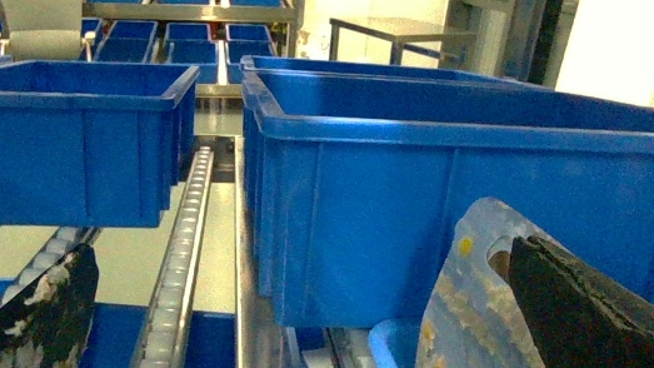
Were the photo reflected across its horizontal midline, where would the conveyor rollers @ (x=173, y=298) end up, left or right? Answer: Left.
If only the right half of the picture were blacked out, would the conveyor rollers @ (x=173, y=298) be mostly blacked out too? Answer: No.
